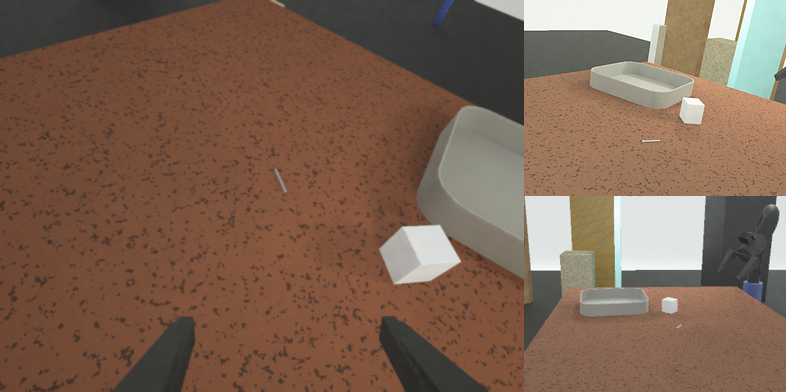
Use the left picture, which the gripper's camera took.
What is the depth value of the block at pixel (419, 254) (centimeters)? The camera is 25.8 centimeters from the block at pixel (419, 254).
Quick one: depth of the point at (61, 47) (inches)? Depth: 16.8 inches.
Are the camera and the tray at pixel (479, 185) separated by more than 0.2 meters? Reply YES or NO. YES
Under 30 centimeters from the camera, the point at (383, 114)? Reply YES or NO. NO
